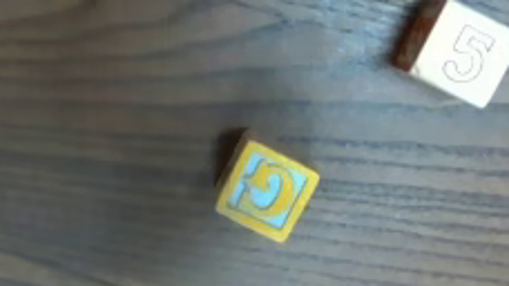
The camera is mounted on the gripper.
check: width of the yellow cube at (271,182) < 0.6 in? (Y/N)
N
